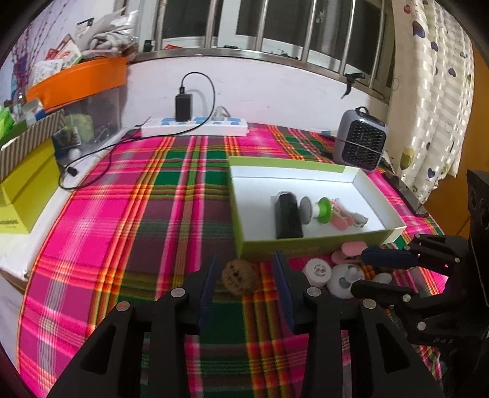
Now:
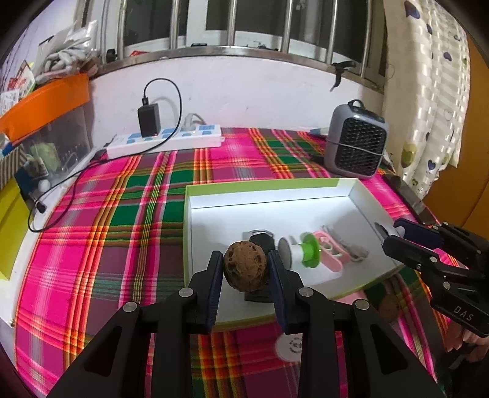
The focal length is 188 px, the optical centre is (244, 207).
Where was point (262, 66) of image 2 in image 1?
[283, 71]
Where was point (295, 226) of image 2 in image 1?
[312, 195]
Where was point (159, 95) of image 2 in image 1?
[192, 87]
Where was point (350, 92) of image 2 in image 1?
[358, 100]
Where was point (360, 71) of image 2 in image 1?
[368, 82]
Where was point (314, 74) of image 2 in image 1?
[327, 83]
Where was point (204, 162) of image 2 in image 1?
[233, 146]
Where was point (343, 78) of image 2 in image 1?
[353, 88]
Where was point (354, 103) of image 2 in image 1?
[361, 109]
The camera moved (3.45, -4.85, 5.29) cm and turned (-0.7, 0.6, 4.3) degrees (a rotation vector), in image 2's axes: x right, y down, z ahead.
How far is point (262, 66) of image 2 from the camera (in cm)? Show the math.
Match in image 1: (283, 71)
Lens distortion: too large to triangulate
Depth by eye ≈ 36.7 cm
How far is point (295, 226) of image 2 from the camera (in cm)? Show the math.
Match in image 1: (312, 195)
Lens distortion: small
Corrected for the turn = (312, 195) rotated by (0.7, -0.6, -4.3) degrees = (309, 188)
Disparity in y = 188 - 226 = -38 px
Pixels from centre = 188 - 207 = -19 px
Depth = (focal length * move down - pixels from centre * move ahead) / disparity = (188 * (-4.85) - (-19) * 5.29) / (-38) = (-911.8 - (-100.51)) / (-38) = -811.29 / (-38) = 21.3 cm
